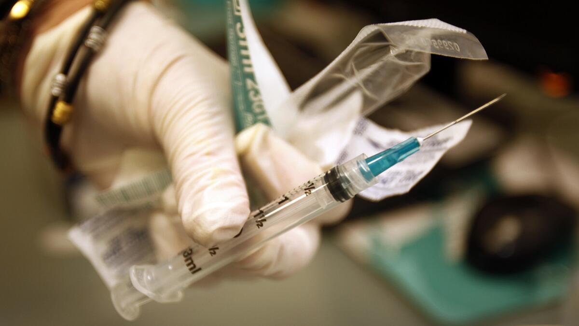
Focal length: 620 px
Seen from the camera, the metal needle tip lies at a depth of 0.159 m.
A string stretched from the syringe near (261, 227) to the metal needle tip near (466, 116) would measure 0.062 m.
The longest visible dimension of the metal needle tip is 0.024 m.
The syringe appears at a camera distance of 0.170 m.
